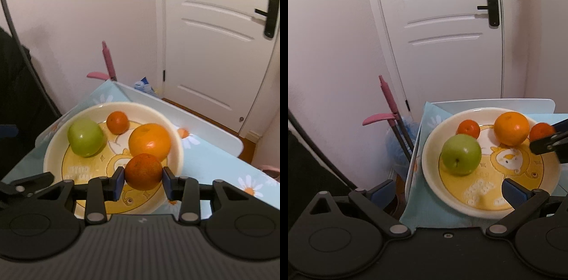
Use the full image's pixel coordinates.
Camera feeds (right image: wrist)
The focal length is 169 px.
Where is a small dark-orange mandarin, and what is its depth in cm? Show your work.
Pixel: (468, 128)
Edge pixels: (458, 125), (480, 131)
Size in the image = √((480 − 458)² + (131 − 125)²) = 23 px
Real size ≈ 3.6 cm
Distance from the camera = focal length × real size / size in the image = 169 × 3.6 / 23 = 26.5 cm
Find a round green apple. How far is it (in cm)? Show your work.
Pixel: (461, 154)
Edge pixels: (460, 134), (460, 176)
Size in the image = 176 − 134 = 42 px
Real size ≈ 5.6 cm
Distance from the camera = focal length × real size / size in the image = 169 × 5.6 / 42 = 22.5 cm
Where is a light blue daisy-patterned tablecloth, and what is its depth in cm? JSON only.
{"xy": [427, 214], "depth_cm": 19.9}
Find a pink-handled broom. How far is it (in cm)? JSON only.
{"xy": [390, 99], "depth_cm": 41.3}
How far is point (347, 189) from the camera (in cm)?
42.2
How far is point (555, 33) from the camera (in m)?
0.558
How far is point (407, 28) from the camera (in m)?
0.883
